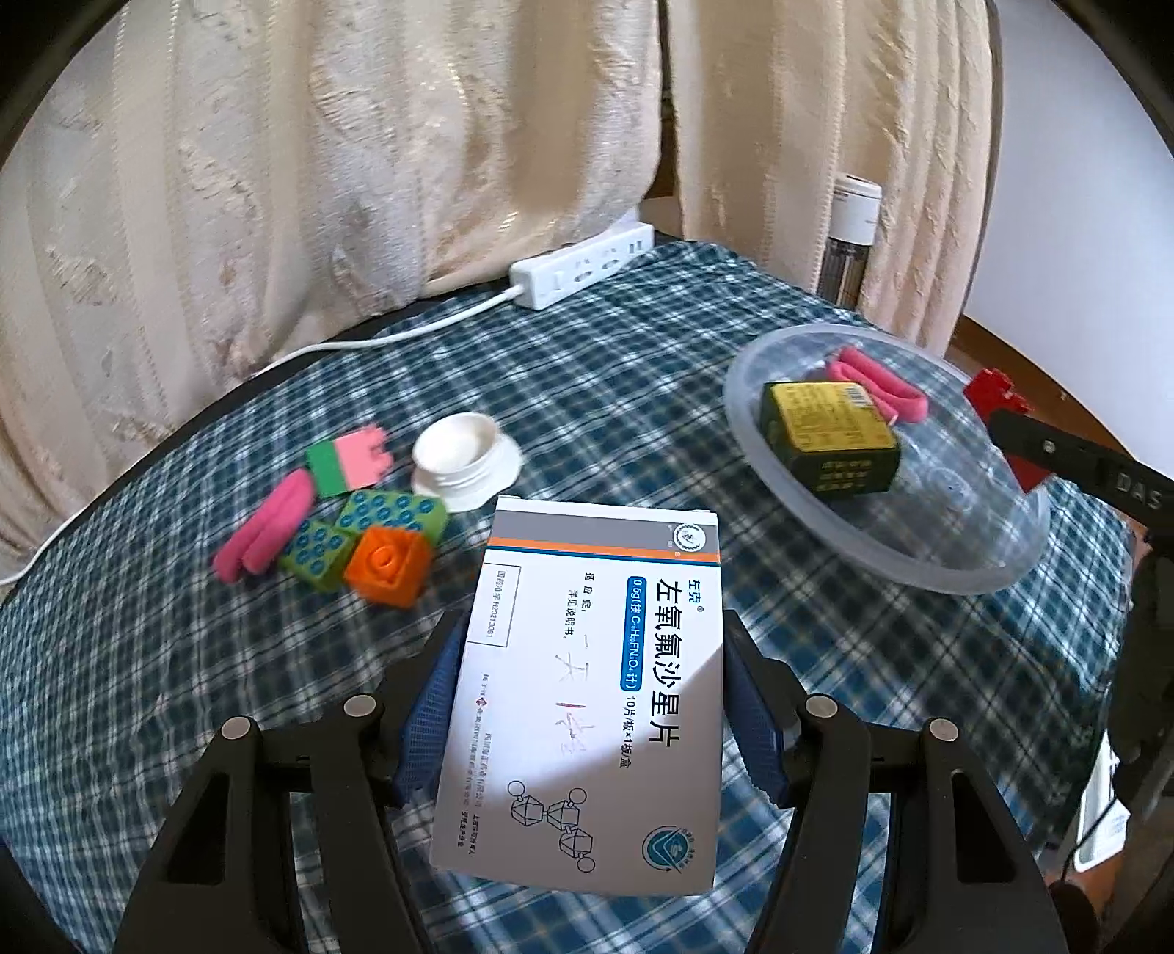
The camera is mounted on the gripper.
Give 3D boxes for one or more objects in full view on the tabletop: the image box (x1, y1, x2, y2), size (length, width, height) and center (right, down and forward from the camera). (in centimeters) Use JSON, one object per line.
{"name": "orange toy block", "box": [343, 526, 432, 608], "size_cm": [3.4, 3.2, 2.2], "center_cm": [-9.2, 4.4, 19.7]}

